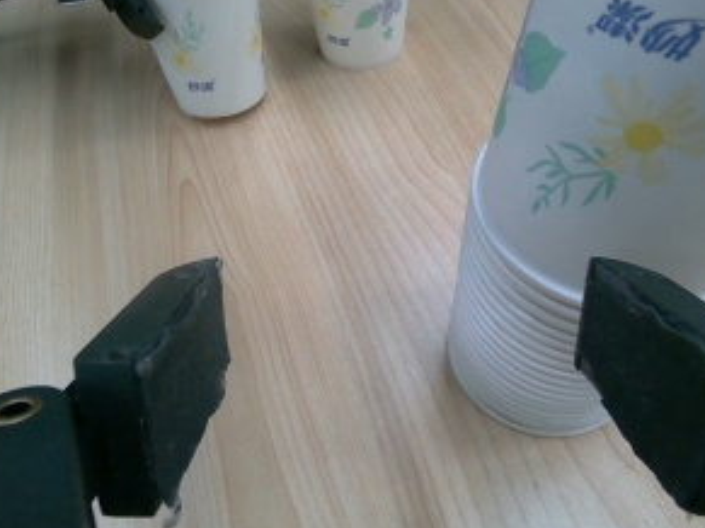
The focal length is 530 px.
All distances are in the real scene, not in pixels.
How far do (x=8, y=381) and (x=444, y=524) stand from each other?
7.45 inches

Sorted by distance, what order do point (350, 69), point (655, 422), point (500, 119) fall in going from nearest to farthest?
point (655, 422), point (500, 119), point (350, 69)

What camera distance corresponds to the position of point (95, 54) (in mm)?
358

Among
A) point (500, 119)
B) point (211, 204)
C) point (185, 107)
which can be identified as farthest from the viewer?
point (185, 107)

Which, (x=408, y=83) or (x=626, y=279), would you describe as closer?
(x=626, y=279)

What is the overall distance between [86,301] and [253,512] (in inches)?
5.03

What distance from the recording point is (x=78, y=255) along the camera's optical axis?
26.2 centimetres

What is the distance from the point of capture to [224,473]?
19.6 centimetres

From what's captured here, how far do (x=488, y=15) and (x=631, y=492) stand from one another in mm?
294

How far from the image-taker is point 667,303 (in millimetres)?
76

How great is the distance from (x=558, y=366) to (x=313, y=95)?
223 mm

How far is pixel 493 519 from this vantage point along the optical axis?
18.0 cm

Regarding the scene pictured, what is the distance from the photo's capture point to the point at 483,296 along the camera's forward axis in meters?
0.159

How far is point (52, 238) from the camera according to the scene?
269 millimetres

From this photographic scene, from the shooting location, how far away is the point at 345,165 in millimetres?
279

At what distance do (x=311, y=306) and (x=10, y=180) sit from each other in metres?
0.196

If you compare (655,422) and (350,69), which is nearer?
(655,422)

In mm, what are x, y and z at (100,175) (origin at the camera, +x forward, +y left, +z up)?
(292, 139, 49)

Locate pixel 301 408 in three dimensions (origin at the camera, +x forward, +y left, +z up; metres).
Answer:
(0.208, 0.020, -0.057)

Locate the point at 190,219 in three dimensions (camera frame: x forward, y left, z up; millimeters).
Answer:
(268, 82, 23)

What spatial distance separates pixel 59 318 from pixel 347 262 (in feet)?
0.441

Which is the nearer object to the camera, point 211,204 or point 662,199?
point 662,199

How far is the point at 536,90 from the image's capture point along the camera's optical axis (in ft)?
0.335
